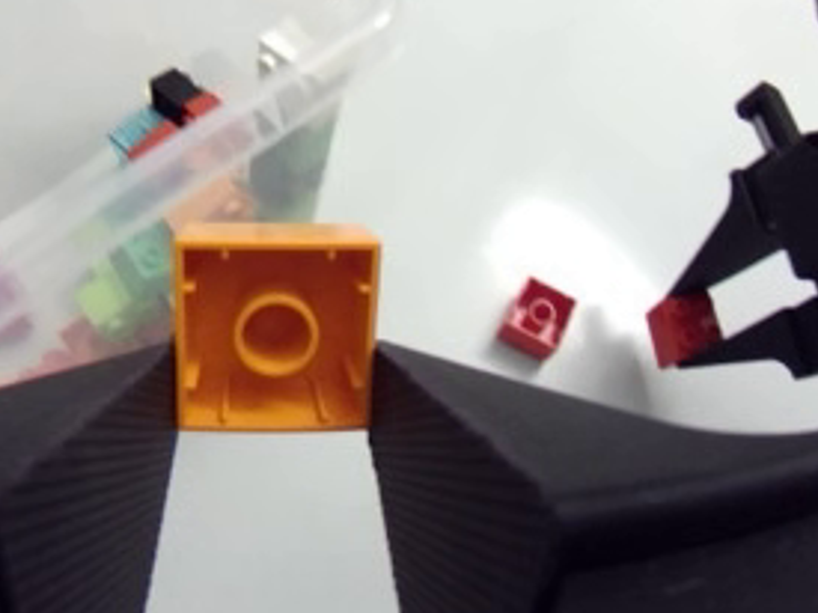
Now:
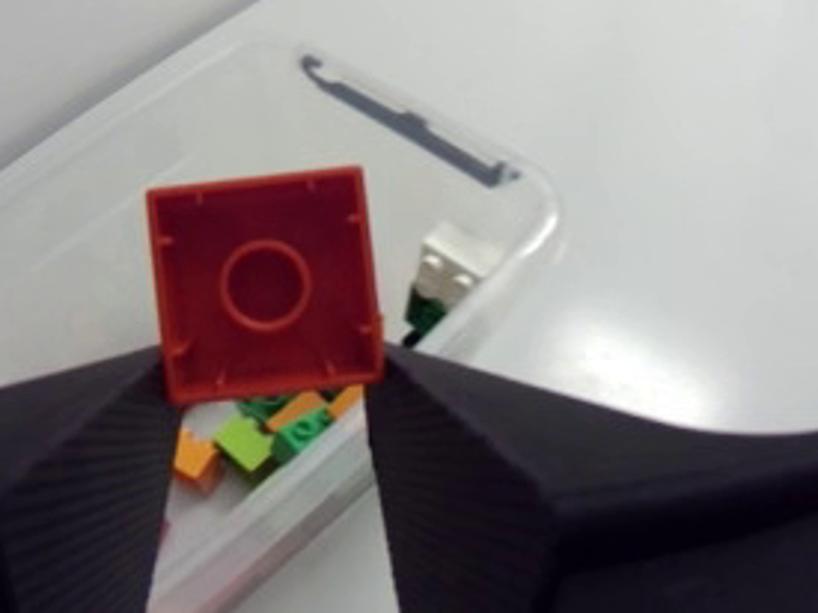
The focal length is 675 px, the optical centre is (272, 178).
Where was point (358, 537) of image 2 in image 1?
hidden
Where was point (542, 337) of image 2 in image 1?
[427, 182]
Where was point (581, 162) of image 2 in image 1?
[503, 15]
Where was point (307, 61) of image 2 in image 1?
out of view
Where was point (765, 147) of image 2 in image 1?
[711, 36]
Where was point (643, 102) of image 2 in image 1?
out of view
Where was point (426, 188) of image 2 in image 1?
out of view
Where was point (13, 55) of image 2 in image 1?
out of view
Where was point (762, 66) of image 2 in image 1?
out of view
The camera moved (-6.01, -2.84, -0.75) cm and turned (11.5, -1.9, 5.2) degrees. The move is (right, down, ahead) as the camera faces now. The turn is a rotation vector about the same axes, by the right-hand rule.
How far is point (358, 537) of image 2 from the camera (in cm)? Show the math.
Same point in image 1: hidden, so can't triangulate
Estimated depth ≈ 32.1 cm
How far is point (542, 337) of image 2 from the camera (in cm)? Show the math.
Same point in image 1: (427, 182)
Lens distortion: too large to triangulate
Estimated depth ≈ 38.7 cm
